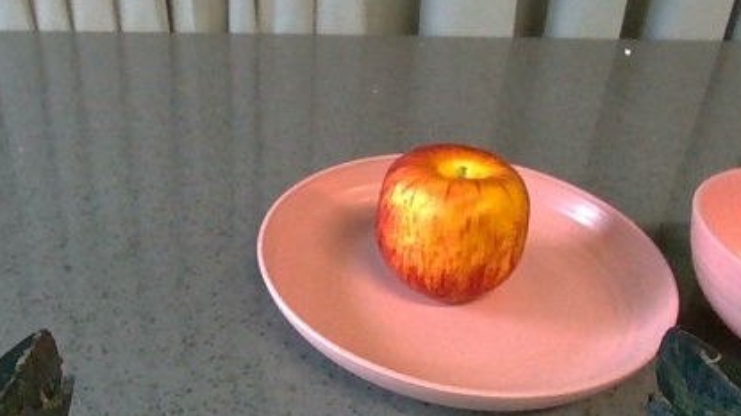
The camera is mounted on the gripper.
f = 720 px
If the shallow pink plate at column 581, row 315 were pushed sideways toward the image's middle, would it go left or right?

left

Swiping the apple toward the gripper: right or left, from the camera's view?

left

